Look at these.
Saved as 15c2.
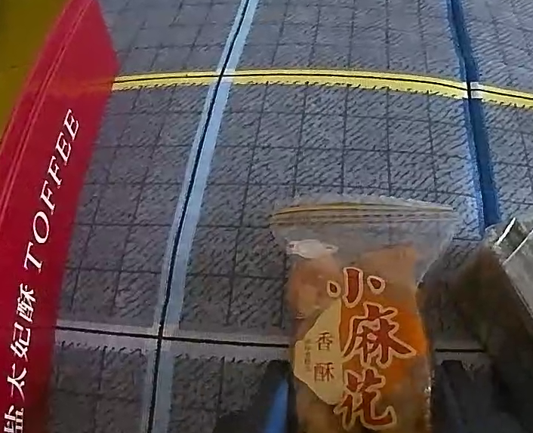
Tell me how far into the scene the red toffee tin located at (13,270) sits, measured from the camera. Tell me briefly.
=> Estimated at 0.118 m.
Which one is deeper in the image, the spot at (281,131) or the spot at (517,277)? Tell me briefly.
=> Farther: the spot at (281,131)
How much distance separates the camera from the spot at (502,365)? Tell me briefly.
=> The depth is 0.115 m.
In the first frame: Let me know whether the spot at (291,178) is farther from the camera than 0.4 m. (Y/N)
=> N.
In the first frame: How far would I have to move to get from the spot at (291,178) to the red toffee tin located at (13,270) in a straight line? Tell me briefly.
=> I get 0.095 m.
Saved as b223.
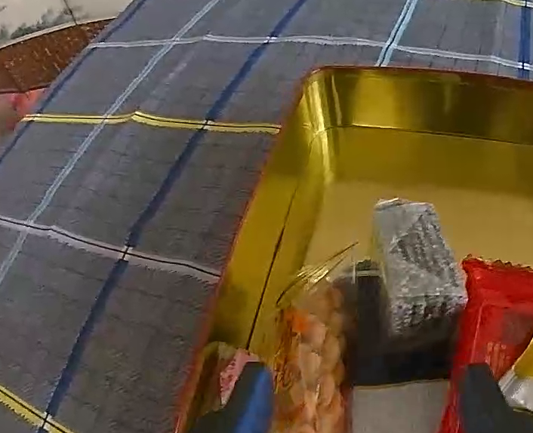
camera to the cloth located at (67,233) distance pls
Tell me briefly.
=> 0.294 m.
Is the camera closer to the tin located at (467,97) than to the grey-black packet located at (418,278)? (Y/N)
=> N.
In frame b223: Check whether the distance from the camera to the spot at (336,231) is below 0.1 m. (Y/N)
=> N.
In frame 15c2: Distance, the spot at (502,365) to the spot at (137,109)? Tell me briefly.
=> The distance is about 0.163 m.
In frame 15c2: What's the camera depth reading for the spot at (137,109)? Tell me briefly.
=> Depth: 0.184 m.
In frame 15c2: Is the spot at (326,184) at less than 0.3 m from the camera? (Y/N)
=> Y.
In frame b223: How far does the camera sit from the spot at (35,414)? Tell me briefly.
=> The spot at (35,414) sits about 0.221 m away.
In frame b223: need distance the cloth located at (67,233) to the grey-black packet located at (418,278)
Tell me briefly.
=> About 0.237 m, straight-line.
